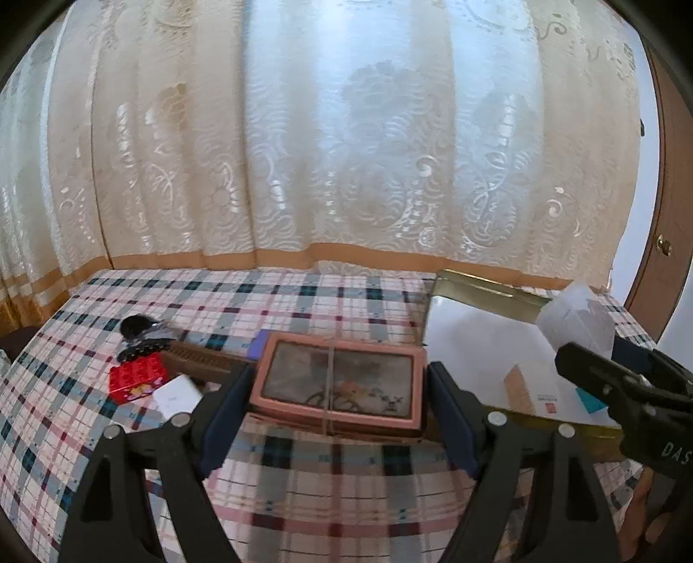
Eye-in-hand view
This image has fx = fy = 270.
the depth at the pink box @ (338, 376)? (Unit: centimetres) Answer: 10.4 centimeters
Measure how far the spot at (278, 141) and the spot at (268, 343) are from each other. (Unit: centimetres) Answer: 26.1 centimeters
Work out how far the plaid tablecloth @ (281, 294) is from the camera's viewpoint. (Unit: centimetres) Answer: 33.3 centimeters
